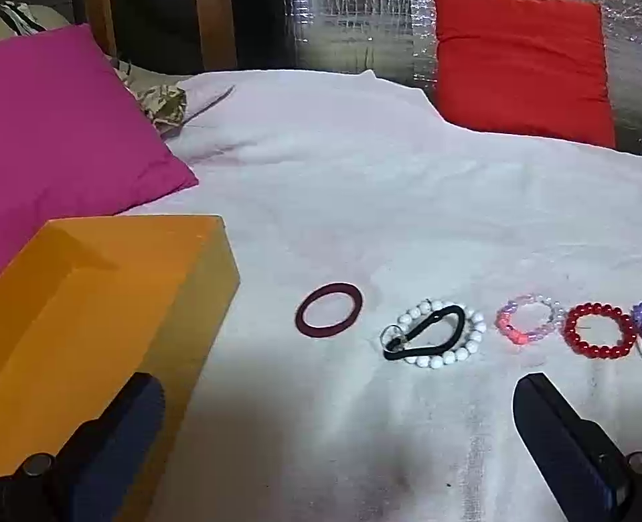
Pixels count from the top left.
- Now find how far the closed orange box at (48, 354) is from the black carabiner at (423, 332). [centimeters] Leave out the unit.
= 30.2
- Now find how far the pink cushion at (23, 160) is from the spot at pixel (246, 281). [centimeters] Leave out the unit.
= 31.9
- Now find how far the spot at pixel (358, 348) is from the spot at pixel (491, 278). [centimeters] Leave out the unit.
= 13.3
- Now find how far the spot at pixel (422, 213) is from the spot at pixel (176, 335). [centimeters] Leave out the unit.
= 28.2
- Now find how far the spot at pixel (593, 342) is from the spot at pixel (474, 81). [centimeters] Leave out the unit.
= 65.0
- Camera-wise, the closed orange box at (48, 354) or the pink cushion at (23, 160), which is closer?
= closed orange box
